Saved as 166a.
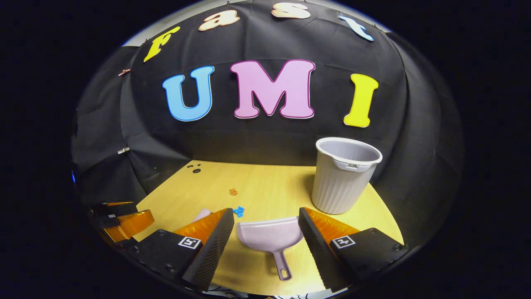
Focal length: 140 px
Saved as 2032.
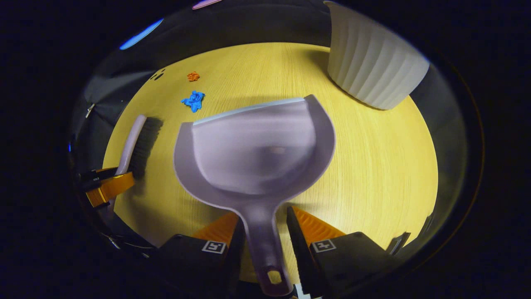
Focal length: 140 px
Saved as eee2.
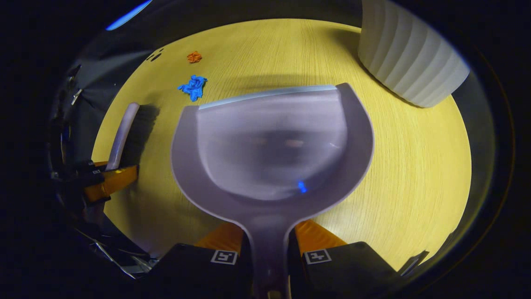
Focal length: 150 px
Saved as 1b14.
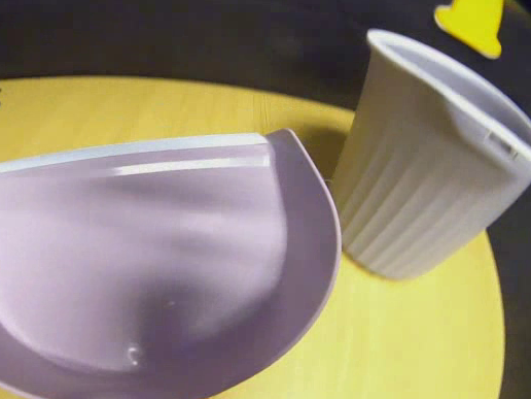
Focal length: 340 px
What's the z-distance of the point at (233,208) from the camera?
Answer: Roughly 0.181 metres.
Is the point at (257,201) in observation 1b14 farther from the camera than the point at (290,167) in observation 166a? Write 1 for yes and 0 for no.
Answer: 0
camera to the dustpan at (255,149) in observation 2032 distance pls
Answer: Roughly 0.164 metres.
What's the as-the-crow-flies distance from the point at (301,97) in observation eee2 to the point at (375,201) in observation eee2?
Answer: Roughly 0.155 metres.
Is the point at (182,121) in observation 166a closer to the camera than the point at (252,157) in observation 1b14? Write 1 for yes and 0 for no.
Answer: 0
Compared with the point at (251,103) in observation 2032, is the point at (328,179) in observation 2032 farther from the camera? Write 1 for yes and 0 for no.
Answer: 0
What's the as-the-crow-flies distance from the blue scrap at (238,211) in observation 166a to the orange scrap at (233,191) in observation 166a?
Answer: Roughly 0.123 metres.
